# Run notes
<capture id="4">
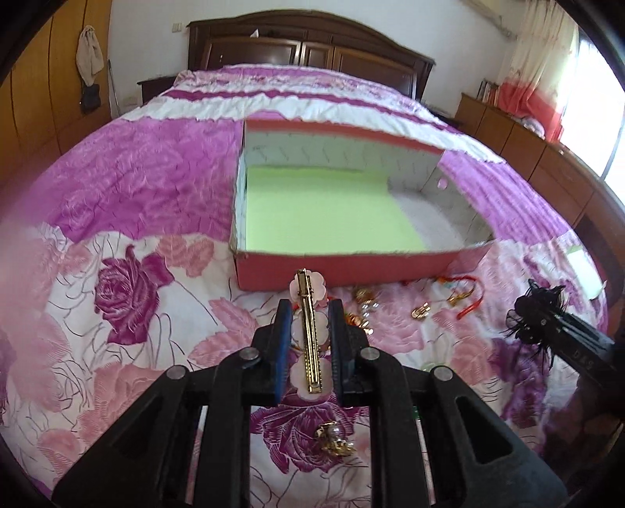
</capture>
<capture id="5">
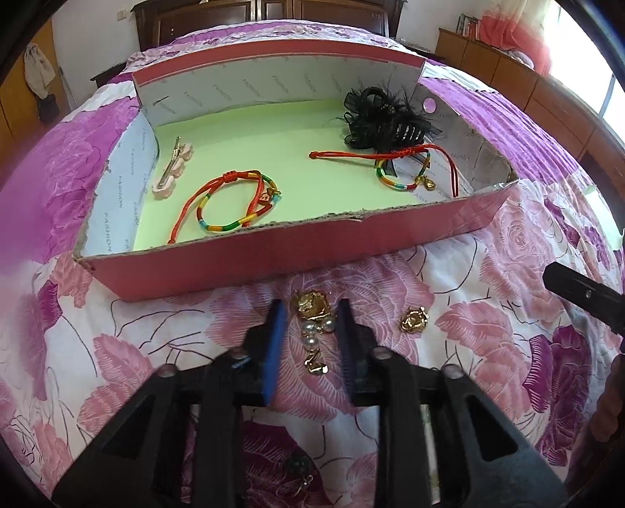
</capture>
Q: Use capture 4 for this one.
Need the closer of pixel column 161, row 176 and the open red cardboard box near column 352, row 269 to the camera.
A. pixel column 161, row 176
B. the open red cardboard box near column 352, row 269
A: B
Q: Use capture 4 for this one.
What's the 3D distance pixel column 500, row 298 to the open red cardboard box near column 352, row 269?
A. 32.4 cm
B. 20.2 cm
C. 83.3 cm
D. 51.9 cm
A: B
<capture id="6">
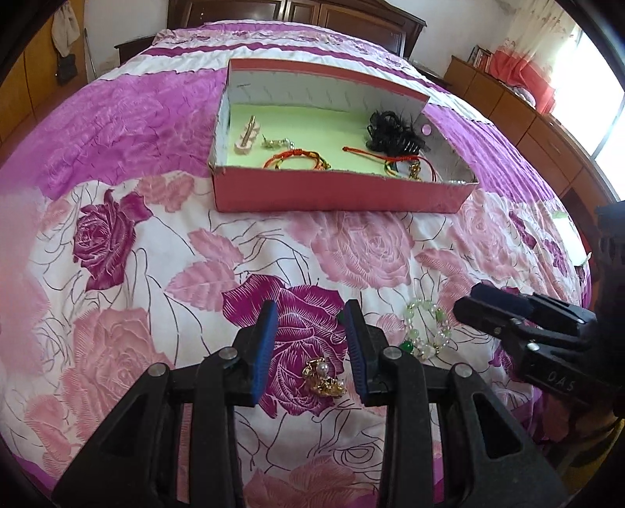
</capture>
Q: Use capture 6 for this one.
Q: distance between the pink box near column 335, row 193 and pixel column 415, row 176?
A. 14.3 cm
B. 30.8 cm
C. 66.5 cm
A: A
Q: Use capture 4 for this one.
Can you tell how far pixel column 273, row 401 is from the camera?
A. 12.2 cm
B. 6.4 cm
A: B
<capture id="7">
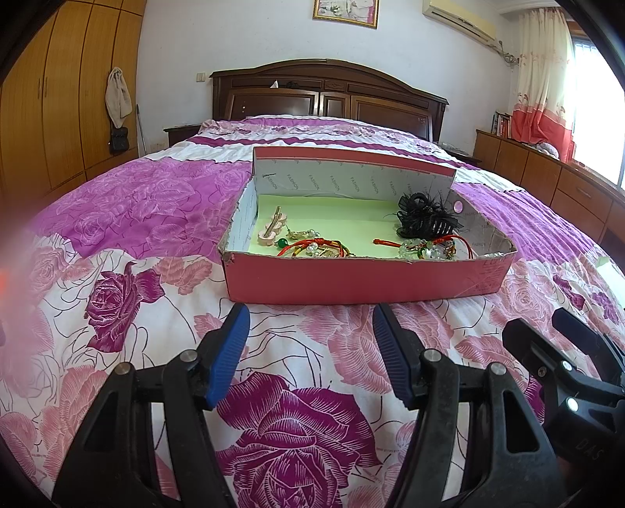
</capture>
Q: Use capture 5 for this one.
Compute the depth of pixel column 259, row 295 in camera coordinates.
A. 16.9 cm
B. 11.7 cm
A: B
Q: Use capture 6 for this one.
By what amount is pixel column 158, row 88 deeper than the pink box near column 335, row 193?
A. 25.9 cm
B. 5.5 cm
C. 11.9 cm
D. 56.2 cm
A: C
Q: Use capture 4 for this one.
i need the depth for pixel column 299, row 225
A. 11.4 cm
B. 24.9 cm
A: B
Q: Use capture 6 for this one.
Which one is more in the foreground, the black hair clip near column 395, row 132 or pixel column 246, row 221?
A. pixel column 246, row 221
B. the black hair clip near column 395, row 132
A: A
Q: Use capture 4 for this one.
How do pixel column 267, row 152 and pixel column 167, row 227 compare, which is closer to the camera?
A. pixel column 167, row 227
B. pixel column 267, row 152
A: A
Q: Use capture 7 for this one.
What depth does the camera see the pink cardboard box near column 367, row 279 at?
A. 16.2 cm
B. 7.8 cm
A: A
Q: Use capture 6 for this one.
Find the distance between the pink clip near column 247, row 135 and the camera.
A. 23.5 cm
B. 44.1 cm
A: A
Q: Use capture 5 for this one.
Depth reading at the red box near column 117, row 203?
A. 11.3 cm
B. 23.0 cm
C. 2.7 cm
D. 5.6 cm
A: A
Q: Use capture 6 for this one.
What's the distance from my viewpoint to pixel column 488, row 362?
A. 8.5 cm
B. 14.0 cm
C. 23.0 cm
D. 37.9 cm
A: B
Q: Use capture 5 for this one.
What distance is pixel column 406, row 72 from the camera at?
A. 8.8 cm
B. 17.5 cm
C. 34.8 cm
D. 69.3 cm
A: B
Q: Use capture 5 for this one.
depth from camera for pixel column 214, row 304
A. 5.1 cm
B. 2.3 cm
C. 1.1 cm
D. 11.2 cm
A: D
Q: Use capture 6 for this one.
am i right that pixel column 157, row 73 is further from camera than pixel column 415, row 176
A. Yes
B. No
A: A
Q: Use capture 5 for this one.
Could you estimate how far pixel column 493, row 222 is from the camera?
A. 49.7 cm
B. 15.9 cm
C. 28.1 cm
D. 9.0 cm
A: B
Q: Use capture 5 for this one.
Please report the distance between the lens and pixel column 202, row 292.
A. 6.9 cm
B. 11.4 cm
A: B
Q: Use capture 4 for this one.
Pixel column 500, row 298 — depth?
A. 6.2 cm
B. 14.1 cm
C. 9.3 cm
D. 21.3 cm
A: D
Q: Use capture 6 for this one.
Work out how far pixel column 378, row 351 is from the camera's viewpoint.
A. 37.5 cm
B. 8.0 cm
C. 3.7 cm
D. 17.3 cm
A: B
